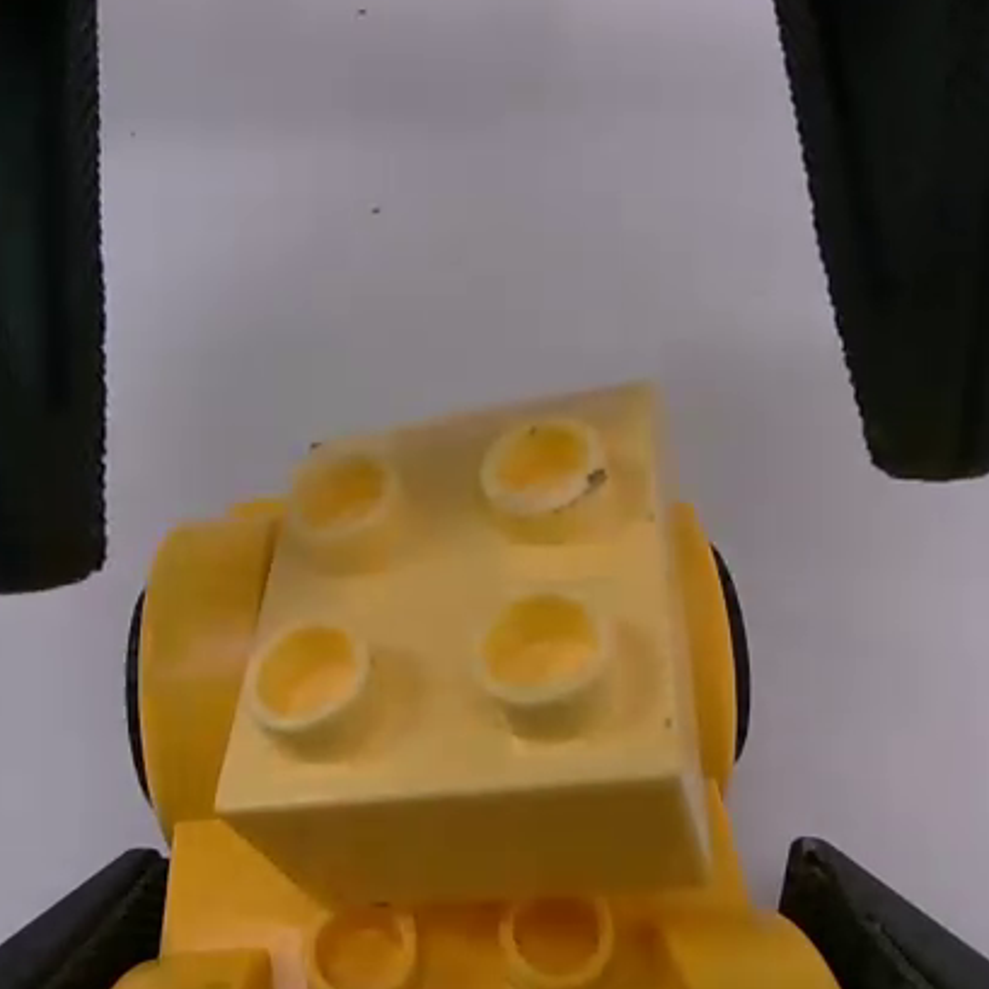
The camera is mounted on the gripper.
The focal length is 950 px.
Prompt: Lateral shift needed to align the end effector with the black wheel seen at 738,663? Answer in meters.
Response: For the black wheel seen at 738,663: 0.027 m to the right.

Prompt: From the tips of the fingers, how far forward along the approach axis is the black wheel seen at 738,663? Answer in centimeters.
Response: Looks like 1.3 cm.

